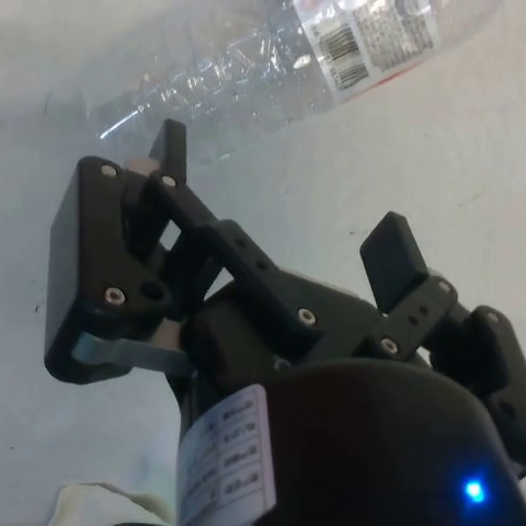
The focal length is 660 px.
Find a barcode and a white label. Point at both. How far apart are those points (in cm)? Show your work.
Barcode: at (341, 49), depth ≈ 27.5 cm
White label: at (365, 41), depth ≈ 27.2 cm
Difference across the image ≈ 0.9 cm
Depth difference = 27.5 - 27.2 = 0.3 cm
Straight-line distance = sqrt(difference across the image^2 + depth difference^2) = sqrt(0.9^2 + 0.3^2) = 0.9 cm
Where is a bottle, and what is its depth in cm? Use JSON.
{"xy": [233, 68], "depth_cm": 28.3}
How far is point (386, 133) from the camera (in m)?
0.380
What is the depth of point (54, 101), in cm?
35.8
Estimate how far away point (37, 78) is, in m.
0.348
